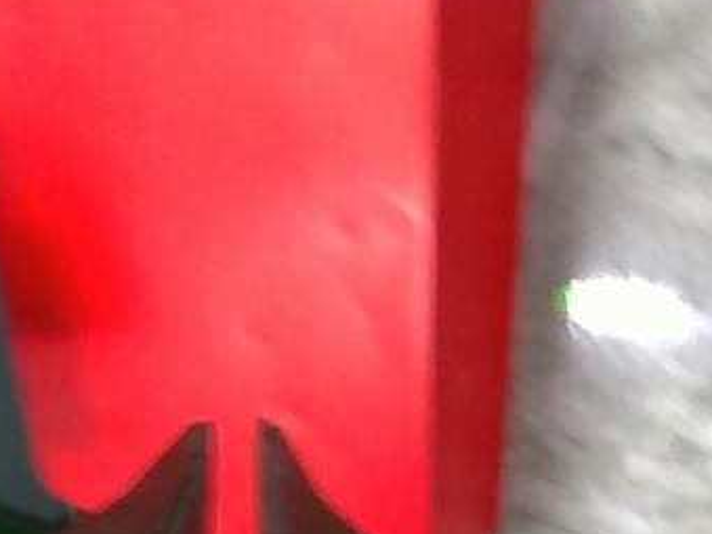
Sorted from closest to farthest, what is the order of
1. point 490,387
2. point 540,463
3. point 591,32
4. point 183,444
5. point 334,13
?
point 183,444
point 334,13
point 591,32
point 490,387
point 540,463

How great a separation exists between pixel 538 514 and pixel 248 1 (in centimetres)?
20.8

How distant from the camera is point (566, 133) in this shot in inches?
10.70

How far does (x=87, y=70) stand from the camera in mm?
270

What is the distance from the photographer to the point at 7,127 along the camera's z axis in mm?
299

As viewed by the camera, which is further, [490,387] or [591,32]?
[490,387]

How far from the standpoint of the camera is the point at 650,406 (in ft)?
0.915

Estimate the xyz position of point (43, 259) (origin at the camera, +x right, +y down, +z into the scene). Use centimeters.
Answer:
(-12.2, -0.3, 31.2)

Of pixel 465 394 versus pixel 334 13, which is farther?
pixel 465 394

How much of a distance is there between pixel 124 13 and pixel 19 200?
9.4 centimetres

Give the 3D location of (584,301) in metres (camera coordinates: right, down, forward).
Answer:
(0.075, 0.012, 0.281)

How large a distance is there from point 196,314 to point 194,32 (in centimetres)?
9.1

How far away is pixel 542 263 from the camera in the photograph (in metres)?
0.286

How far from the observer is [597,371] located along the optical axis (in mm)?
285

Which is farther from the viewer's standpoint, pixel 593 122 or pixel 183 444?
pixel 593 122

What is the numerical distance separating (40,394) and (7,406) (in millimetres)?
163

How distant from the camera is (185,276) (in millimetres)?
274

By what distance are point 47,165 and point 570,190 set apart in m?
0.181

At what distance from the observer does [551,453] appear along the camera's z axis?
0.301 metres

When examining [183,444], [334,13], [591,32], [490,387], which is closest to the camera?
[183,444]

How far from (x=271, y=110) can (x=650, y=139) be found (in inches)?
4.45

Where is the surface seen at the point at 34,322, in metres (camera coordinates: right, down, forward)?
(-0.132, 0.023, 0.327)

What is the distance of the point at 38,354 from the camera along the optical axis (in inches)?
13.07
